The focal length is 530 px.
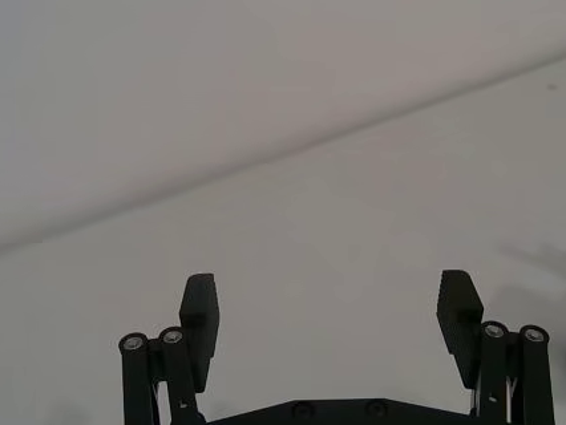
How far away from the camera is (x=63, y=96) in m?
0.31

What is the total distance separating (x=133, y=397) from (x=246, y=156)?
0.30 meters

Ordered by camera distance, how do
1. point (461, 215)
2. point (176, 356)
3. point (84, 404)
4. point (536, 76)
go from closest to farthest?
point (176, 356) < point (84, 404) < point (461, 215) < point (536, 76)

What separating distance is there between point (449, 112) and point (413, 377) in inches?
10.44

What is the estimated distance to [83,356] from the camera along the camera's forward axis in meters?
0.28

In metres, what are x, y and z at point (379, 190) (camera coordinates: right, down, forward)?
(0.069, -0.016, 0.374)

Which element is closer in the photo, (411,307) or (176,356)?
(176,356)

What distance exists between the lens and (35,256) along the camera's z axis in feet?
1.08

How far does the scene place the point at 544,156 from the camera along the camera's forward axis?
1.340 feet

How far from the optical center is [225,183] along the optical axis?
37.5 centimetres

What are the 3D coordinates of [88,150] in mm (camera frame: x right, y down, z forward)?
(-122, -39, 336)

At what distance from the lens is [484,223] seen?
1.132 ft

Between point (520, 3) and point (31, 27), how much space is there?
0.39 m

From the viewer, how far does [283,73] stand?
37.2cm

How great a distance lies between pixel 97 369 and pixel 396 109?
32.0 cm

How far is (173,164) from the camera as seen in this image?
0.38 meters

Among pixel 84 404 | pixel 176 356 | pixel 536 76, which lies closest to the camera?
pixel 176 356

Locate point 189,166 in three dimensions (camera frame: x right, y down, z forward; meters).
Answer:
(-0.067, -0.033, 0.384)

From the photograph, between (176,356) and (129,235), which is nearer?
(176,356)

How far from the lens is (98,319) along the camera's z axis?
0.30 metres

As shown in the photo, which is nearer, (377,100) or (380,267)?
(380,267)

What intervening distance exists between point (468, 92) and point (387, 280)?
0.818 feet

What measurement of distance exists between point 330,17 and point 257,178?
12.2 cm
